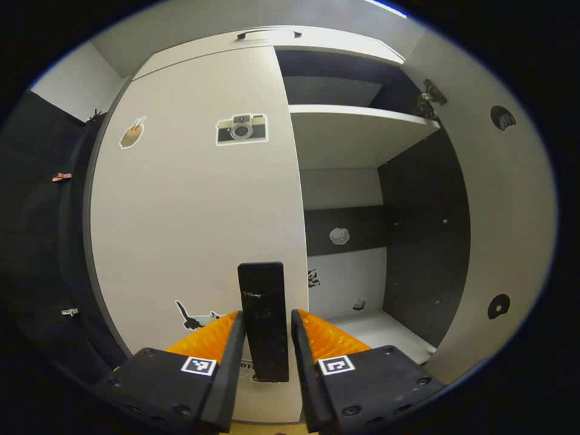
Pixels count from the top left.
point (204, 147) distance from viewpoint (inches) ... 6.2
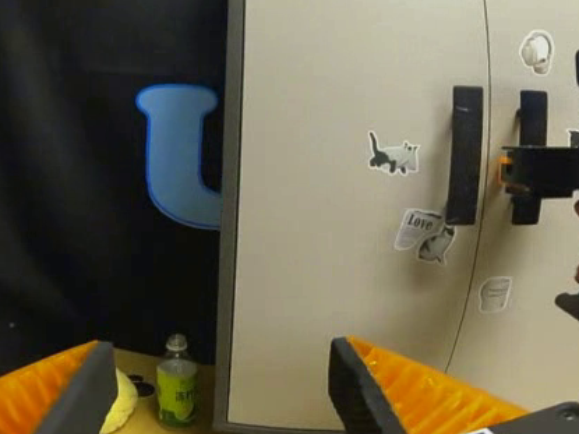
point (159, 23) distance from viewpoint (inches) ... 30.6
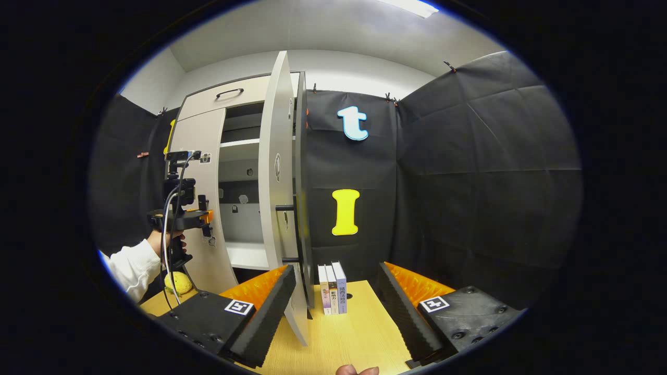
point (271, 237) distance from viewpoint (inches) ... 2.3
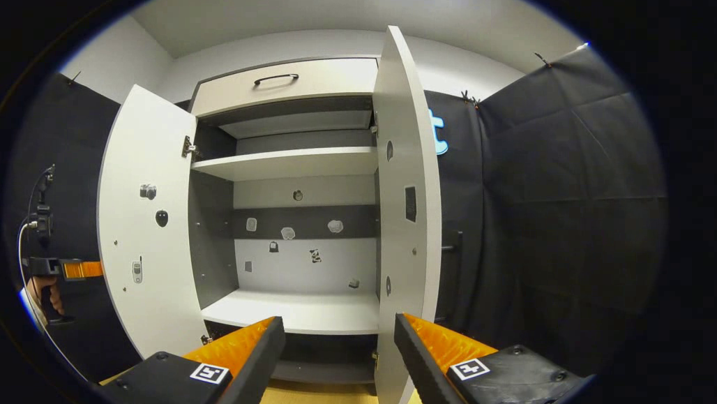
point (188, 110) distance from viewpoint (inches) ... 4.8
